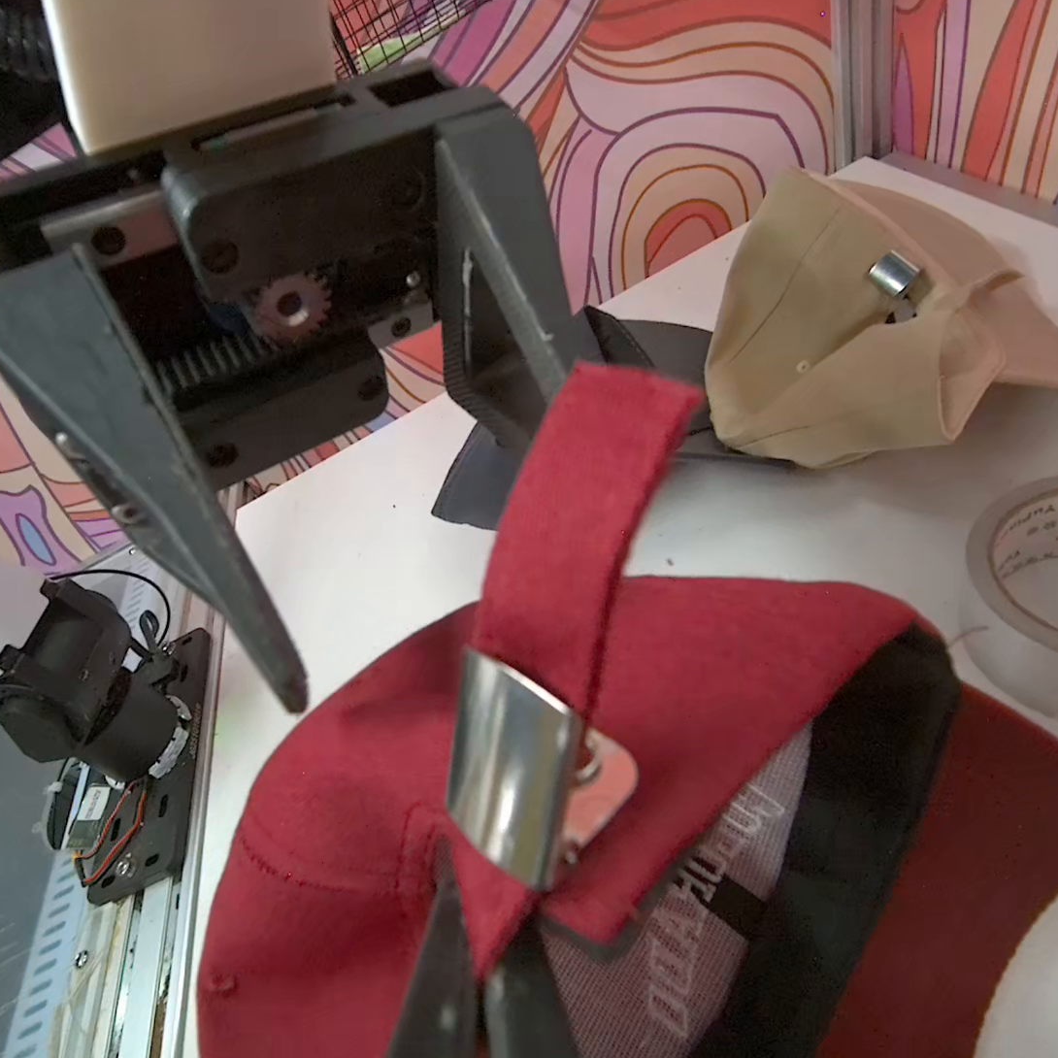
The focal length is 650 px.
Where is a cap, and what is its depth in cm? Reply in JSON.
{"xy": [834, 378], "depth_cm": 34.8}
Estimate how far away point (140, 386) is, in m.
0.106
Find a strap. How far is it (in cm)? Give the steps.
Position in the image: (568, 475)
Endpoints: (525, 672), (633, 369)
Size in pixels = √((633 − 525)² + (672 − 369)²) = 322 px
True size ≈ 3.7 cm
Depth = focal length × true size ÷ size in pixels = 650 × 3.7 ÷ 322 = 7.5 cm
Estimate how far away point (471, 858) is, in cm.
8.0
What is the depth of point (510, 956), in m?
0.074
